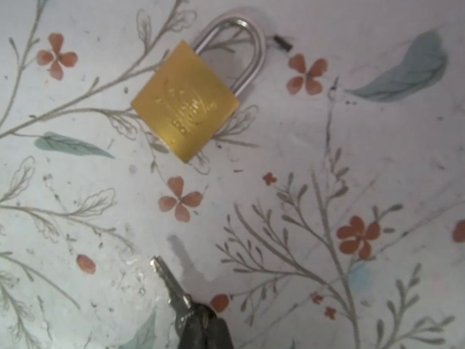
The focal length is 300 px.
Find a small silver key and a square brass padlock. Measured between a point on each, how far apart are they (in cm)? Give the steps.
Small silver key: at (172, 287), depth ≈ 10.4 cm
Square brass padlock: at (186, 101), depth ≈ 8.6 cm
Offset in the image plane ≈ 5.8 cm
Depth offset = 10.4 - 8.6 = 1.8 cm
Straight-line distance = sqrt(offset in the image plane^2 + depth offset^2) = sqrt(5.8^2 + 1.8^2) = 6.1 cm
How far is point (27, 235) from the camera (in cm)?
11.0
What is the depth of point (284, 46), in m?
0.091
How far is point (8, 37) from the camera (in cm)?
10.4
